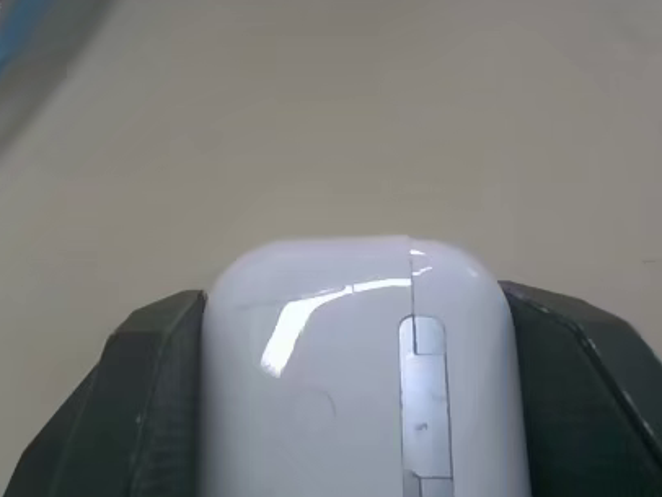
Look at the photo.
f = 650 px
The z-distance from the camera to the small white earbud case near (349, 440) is 8.1 centimetres.
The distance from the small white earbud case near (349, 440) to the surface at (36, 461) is 3.7 centimetres.
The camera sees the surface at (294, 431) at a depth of 8.2 centimetres.
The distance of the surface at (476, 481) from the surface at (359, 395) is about 1.7 centimetres.
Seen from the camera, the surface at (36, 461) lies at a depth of 6.2 centimetres.
